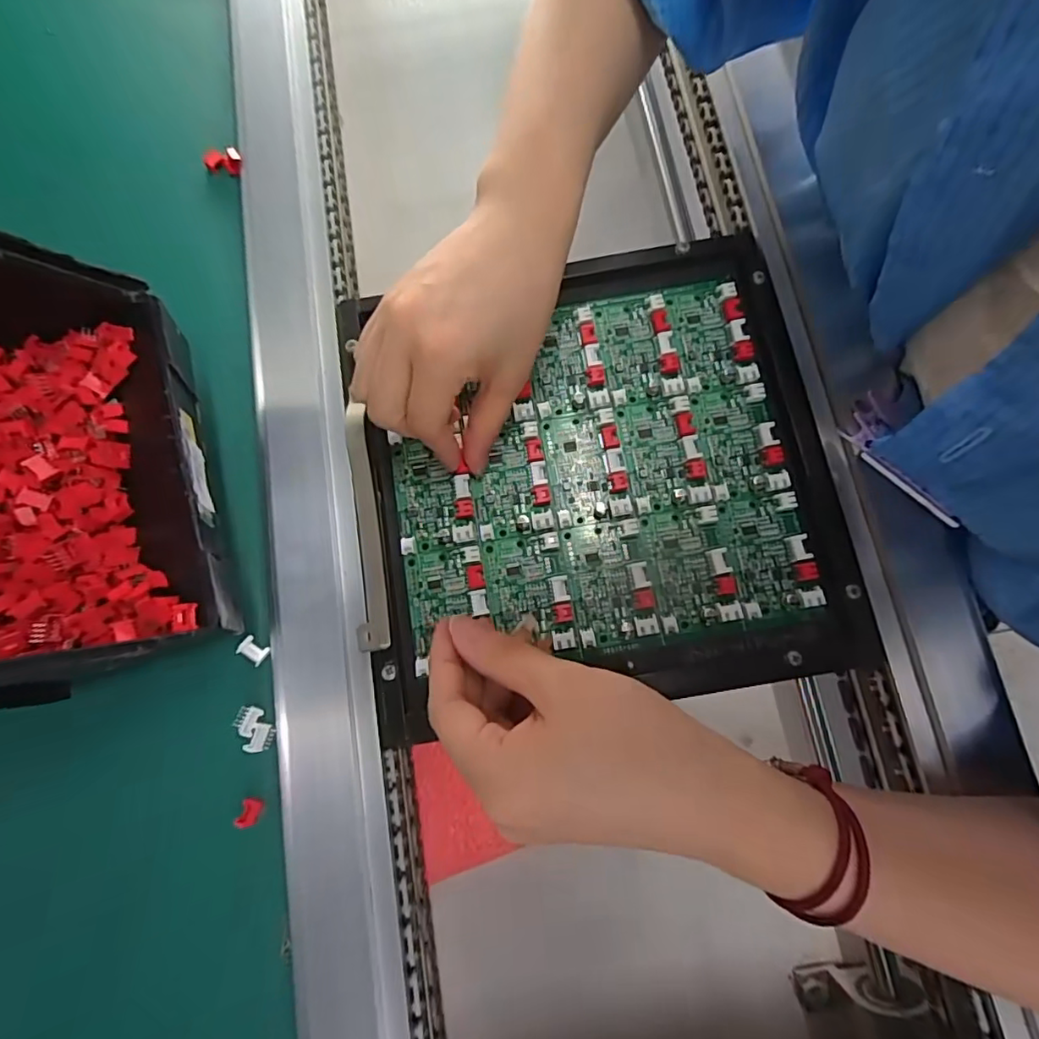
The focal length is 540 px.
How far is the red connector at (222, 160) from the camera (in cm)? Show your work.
Opposite edges: (202, 161), (242, 161)
Real span ≈ 2.3 cm
Span in the image = 242 - 202 = 40 px
Depth = focal length * real span / span in the image = 540 * 2.3 / 40 = 31.1 cm
